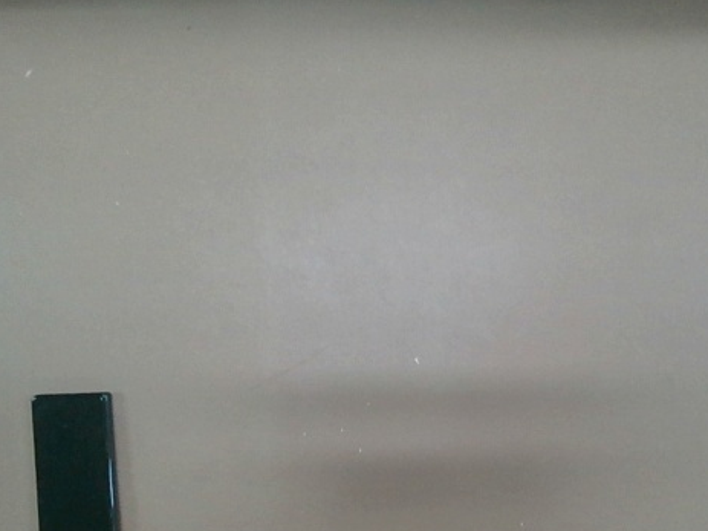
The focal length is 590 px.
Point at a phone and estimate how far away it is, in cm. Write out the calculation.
Location: (75, 475)
Endpoints: (37, 479), (116, 475)
Size in pixels = √((116 - 37)² + (479 - 475)²) = 79 px
Actual size ≈ 7.5 cm
Depth = focal length × actual size / size in pixels = 590 × 7.5 / 79 = 56.0 cm
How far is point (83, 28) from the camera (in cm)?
52.1
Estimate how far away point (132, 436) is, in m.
0.546
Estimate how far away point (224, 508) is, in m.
0.549
